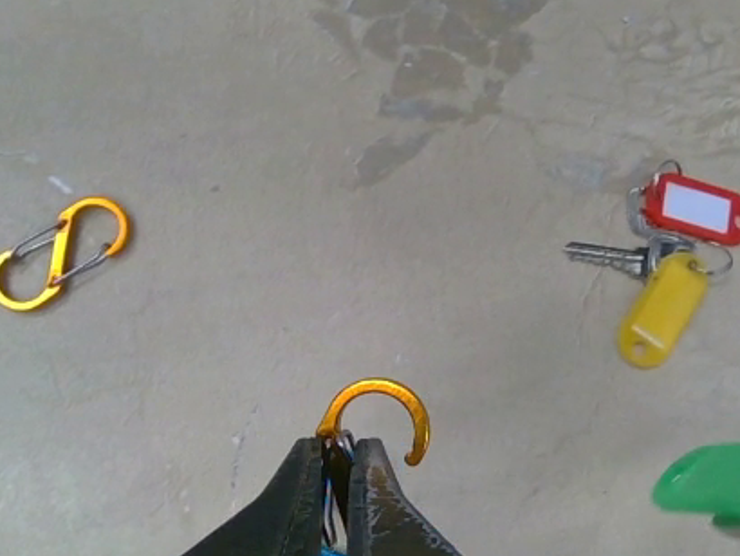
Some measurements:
- how big is the yellow tag at (x=670, y=298) lengthwise
Reply in plain English.
- Roughly 1.9in.
- Camera-to-yellow tag at (x=670, y=298) range? Reply in plain English.
- Around 10.6in.
- In this picture, how far from the camera is the red tag at (x=683, y=204)? Reply in plain English.
- 10.9in.
- What's the minimum gripper opening that fits around the yellow tag at (x=670, y=298)? Reply in plain English.
- My estimate is 0.9in.
